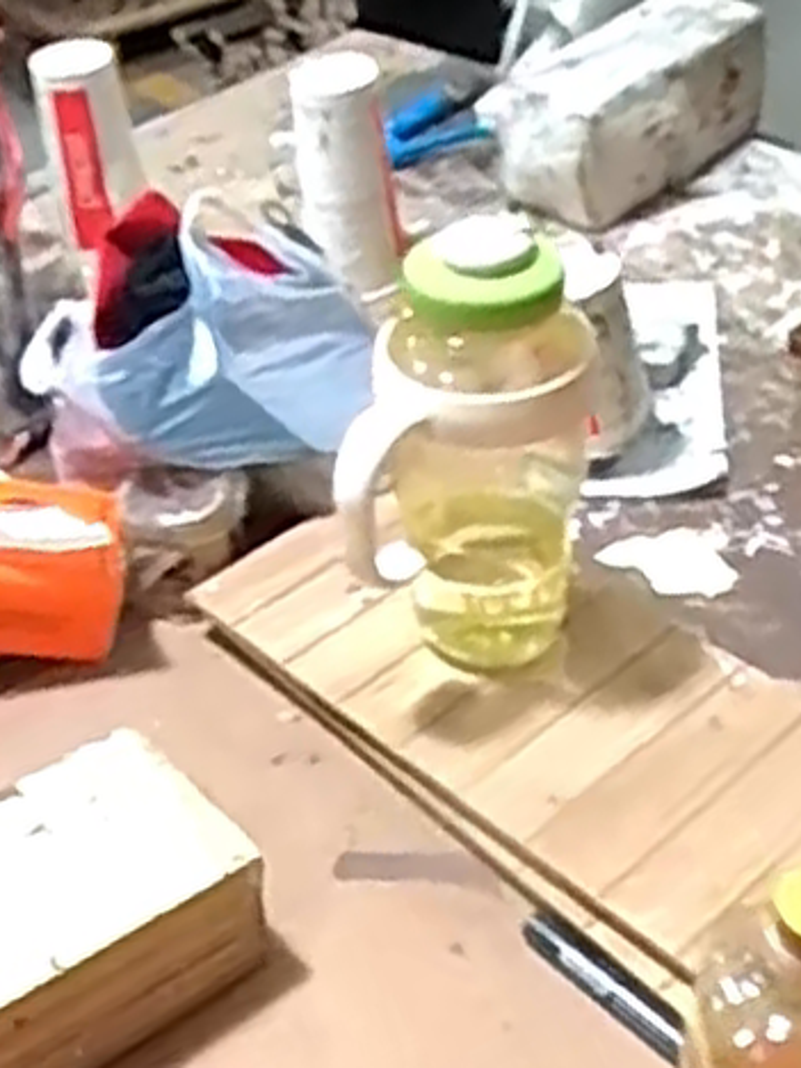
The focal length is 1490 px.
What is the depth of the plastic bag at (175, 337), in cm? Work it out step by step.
Edge pixels: (28, 342), (372, 342)
Actual span ≈ 21.6 cm
Span in pixels = 372 - 28 = 344 px
Distance = focal length × actual span / span in pixels = 1490 × 21.6 / 344 = 93.6 cm
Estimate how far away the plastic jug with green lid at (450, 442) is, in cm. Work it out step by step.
Edge pixels: (508, 216), (450, 663)
Actual span ≈ 22.0 cm
Span in pixels = √((508 - 450)² + (663 - 216)²) = 451 px
Distance = focal length × actual span / span in pixels = 1490 × 22.0 / 451 = 72.7 cm
